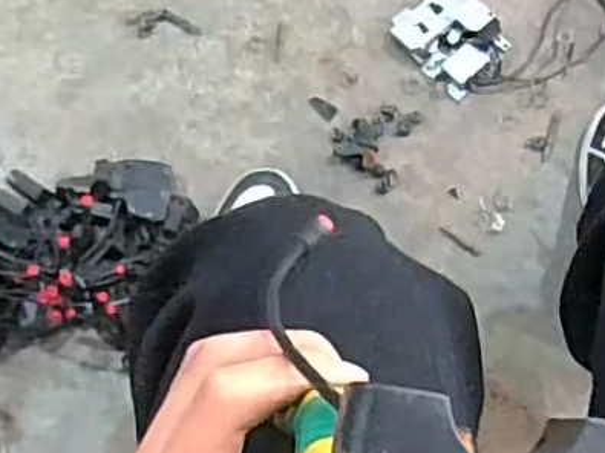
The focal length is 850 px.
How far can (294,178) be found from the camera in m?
0.916

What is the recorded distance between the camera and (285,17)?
3.210 feet

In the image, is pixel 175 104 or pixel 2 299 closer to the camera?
pixel 2 299

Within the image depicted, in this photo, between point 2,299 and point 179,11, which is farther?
point 179,11

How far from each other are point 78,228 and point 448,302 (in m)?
0.600

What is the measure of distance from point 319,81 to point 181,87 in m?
0.154

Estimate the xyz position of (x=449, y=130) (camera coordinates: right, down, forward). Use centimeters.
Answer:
(16.1, -10.5, 91.4)

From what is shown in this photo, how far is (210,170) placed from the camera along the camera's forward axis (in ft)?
3.042

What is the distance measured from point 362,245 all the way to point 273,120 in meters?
0.625

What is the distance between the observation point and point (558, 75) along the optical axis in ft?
3.025

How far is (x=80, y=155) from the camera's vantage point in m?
0.945

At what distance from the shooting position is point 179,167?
928 millimetres

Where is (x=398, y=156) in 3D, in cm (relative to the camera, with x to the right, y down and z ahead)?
(10.4, -7.5, 90.8)

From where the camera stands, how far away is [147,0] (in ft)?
3.301

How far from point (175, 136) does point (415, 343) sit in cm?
66.1

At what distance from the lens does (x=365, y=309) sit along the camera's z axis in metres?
0.321

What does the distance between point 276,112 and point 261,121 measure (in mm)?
20

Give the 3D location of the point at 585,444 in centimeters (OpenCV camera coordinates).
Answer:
(4.3, 3.3, 12.7)

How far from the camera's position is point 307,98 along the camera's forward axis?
3.110 ft

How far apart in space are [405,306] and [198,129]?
2.131ft
